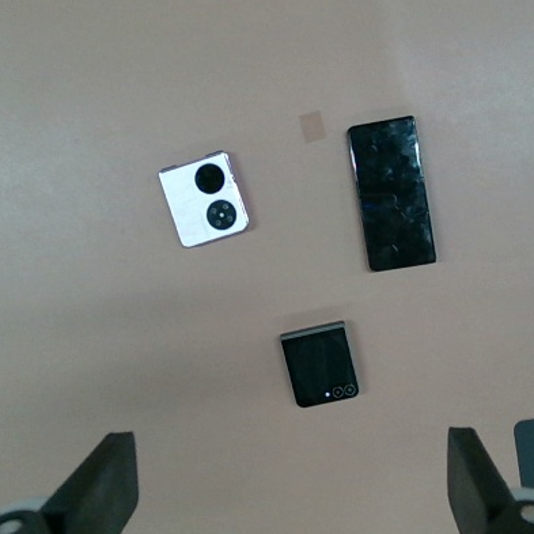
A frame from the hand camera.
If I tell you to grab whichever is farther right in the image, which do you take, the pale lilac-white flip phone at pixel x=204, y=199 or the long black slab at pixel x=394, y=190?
the long black slab
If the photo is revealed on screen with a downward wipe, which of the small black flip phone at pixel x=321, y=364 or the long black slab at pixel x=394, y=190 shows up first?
the long black slab
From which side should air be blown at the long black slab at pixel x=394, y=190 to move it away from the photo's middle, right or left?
left
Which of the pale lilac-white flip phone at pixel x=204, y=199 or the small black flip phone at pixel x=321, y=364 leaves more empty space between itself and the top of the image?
the small black flip phone
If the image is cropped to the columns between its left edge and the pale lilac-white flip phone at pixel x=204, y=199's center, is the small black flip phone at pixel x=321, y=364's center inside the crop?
no
